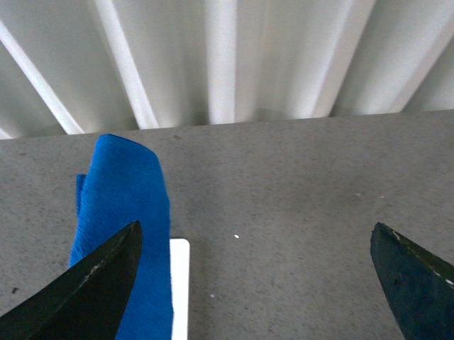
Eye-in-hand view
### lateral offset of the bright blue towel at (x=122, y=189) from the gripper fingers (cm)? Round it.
left by 11

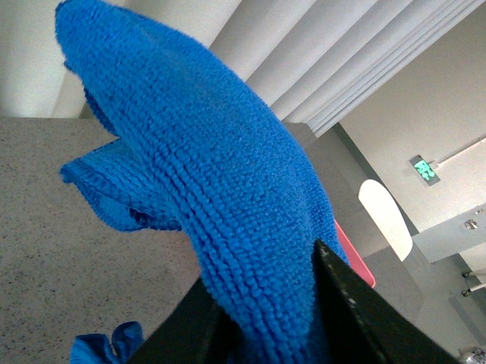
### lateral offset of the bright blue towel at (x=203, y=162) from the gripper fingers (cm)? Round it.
left by 2

